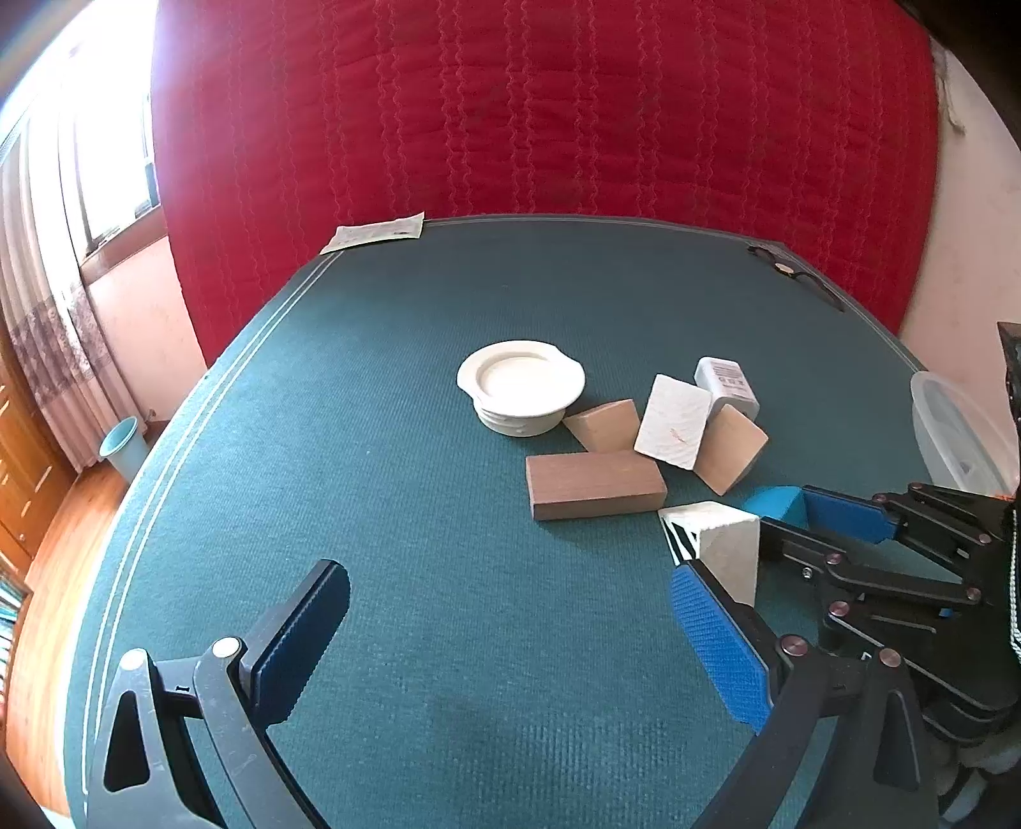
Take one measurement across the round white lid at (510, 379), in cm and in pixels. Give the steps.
Physical span ≈ 6.6 cm
Endpoints: (457, 379), (584, 379)
Span in pixels = 584 - 457 = 127 px
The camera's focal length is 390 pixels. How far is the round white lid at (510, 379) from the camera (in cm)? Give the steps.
Distance = focal length · physical span / span in pixels = 390 · 6.6 / 127 = 20.3 cm
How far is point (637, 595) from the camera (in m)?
0.143
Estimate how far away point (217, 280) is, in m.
0.583
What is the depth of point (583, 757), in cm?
10.1
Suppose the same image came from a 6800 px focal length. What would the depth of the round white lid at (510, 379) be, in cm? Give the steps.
Distance = focal length · physical span / span in pixels = 6800 · 6.6 / 127 = 353.4 cm
